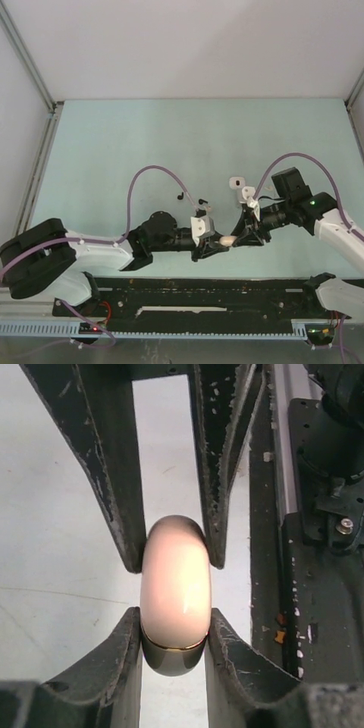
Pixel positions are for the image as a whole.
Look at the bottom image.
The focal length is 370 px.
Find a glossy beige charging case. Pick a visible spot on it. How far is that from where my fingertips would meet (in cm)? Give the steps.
Where the fingertips would meet: at (178, 614), depth ≈ 14.9 cm
Glossy beige charging case: at (176, 579), depth ≈ 11.2 cm
Ahead = object depth - fingertip depth = 11.2 - 14.9 = -3.7 cm
Right of the fingertips ≈ 0.0 cm
Down from the fingertips ≈ -1.5 cm
Straight-line distance = sqrt(ahead^2 + right^2 + down^2) = sqrt((-3.7)^2 + 0.0^2 + (-1.5)^2) = 4.0 cm
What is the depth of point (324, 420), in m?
0.312
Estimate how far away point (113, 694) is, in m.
0.074
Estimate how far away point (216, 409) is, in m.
0.099
